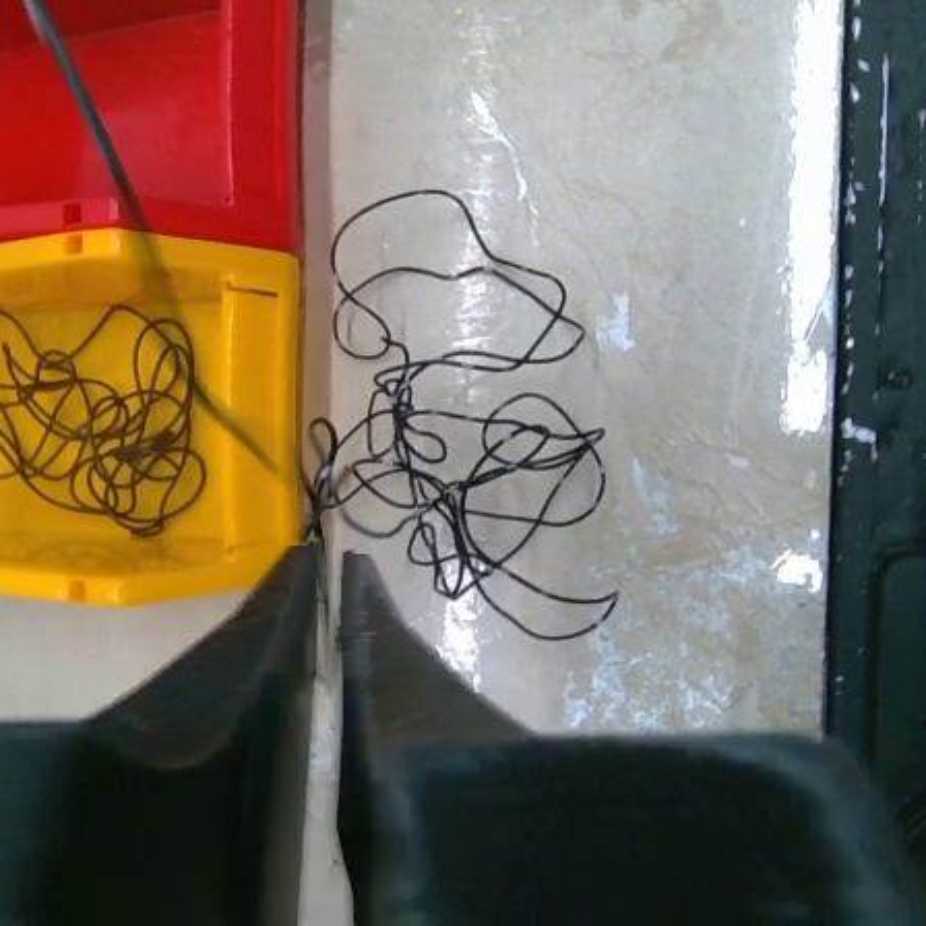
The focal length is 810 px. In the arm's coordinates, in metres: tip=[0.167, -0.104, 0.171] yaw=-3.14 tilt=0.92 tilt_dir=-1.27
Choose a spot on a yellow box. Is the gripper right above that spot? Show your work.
Yellow box: pixel (9, 571)
Where the gripper would land: (498, 514)
Gap right in the image: about -0.149 m
Gap up in the image: about -0.019 m
Image right, in the arm's axes = (cos(yaw), sin(yaw)) = (cos(-3.14), sin(-3.14)) = (-1.000, -0.002)
Image up, in the arm's axes = (-sin(yaw), cos(yaw)) = (0.002, -1.000)
Move = gap right * image right + gap up * image up = -0.149 * (-1.000, -0.002) + (-0.019) * (0.002, -1.000) = (0.149, 0.019) m
New position = tip + move = (0.167, -0.104) + (0.149, 0.019) = (0.316, -0.085) m
Length of the move = sqrt(0.149^2 + 0.019^2) = 0.150 m
Lined up (within 0.02 m)? 0.150 >= 0.02, so no
